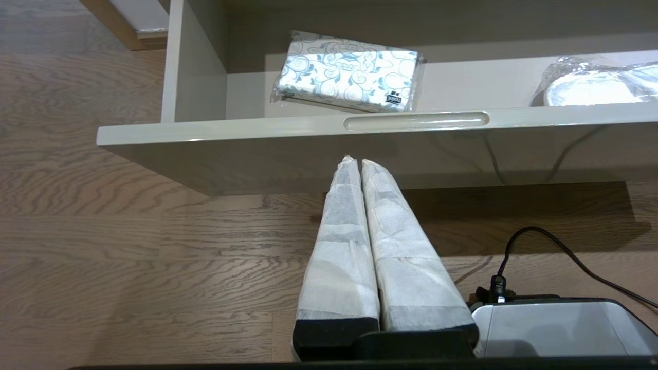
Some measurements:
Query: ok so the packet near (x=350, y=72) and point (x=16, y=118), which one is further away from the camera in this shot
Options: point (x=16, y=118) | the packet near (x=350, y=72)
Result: point (x=16, y=118)
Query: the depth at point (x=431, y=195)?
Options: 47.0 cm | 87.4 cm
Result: 87.4 cm
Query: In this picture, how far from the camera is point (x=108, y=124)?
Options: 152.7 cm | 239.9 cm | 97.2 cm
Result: 97.2 cm
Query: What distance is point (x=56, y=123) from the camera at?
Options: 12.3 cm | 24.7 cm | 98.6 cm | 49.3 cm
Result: 98.6 cm
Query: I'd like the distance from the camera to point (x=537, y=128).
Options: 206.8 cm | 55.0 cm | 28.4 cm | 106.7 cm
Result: 28.4 cm
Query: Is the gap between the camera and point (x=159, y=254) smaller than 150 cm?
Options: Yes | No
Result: Yes
